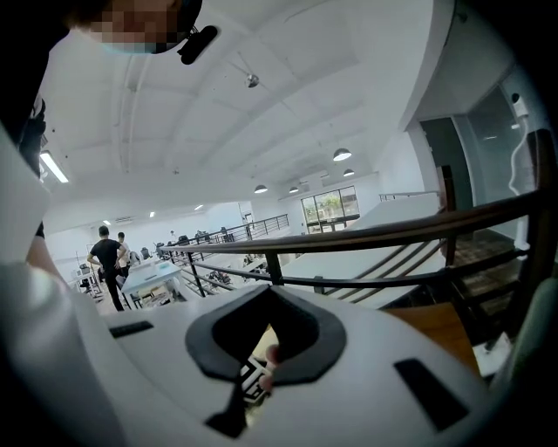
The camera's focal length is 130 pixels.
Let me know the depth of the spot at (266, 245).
66.1 cm

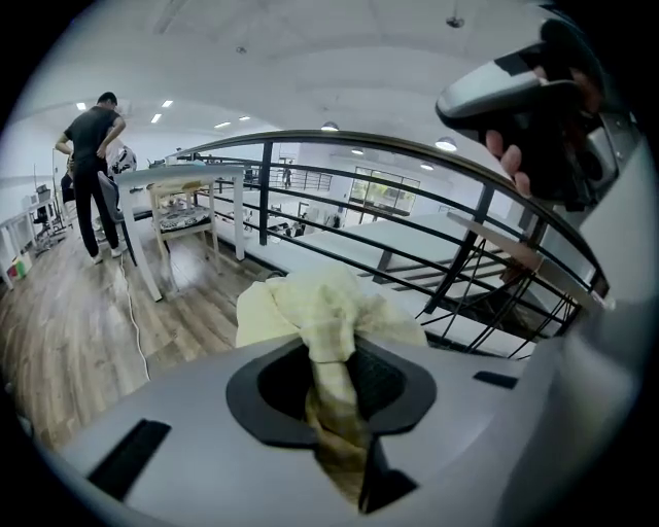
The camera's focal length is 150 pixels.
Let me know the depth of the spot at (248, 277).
103.8 cm

